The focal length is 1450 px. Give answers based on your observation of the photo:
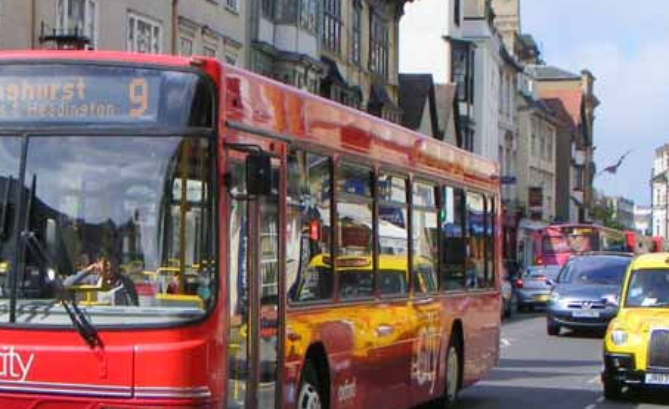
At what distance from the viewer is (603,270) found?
3334 centimetres

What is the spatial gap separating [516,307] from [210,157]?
38377mm

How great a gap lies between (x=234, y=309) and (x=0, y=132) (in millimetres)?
1837

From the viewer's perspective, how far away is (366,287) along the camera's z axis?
1238 centimetres

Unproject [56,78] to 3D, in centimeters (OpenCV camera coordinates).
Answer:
(-174, -79, 904)

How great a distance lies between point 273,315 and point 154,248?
5.00 ft

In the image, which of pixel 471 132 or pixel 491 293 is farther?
pixel 471 132

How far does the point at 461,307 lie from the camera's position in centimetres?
1620

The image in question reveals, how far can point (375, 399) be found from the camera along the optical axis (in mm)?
12680

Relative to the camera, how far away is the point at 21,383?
28.3ft

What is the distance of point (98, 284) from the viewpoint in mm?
8677

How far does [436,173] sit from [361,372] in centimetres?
339

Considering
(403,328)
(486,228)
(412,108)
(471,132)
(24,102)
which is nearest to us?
(24,102)

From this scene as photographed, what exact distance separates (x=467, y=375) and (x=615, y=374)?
2.16m

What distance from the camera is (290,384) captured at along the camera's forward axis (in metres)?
10.3

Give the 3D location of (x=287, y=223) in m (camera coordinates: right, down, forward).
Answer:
(-0.34, 0.14, 10.35)

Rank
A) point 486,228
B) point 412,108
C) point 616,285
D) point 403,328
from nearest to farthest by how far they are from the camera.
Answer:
point 403,328
point 486,228
point 616,285
point 412,108

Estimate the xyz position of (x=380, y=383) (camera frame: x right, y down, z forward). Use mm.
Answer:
(405, 1581, 12809)

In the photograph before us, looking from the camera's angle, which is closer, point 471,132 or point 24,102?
point 24,102

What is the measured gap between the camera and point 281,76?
4030 centimetres

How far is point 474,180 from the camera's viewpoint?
17.0m

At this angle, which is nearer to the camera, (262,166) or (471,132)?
(262,166)

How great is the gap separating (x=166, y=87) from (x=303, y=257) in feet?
7.37
